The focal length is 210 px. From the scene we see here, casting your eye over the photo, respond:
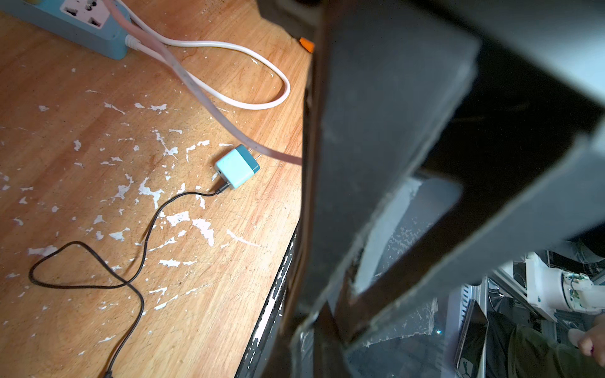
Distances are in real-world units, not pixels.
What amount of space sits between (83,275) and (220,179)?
16.1 centimetres

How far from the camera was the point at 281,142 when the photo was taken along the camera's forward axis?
35.0 centimetres

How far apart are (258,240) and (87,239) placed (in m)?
0.180

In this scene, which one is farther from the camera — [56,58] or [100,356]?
[56,58]

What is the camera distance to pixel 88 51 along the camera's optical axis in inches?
9.75

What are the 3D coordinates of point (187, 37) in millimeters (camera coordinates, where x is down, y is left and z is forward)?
(-198, 171, 307)

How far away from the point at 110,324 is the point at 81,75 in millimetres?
256

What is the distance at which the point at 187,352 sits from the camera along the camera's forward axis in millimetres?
240

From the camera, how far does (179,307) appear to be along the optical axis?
24.4cm

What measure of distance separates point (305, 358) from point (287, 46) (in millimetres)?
478

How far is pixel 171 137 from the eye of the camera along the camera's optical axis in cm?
27.4

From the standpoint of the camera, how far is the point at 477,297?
54.6 cm

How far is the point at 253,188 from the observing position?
1.029 ft

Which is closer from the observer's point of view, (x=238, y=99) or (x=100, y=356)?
(x=100, y=356)

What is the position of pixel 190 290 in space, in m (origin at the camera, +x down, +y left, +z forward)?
(0.120, 0.137, 0.252)

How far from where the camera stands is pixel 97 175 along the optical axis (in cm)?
23.1

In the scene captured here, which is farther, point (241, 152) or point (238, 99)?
point (238, 99)
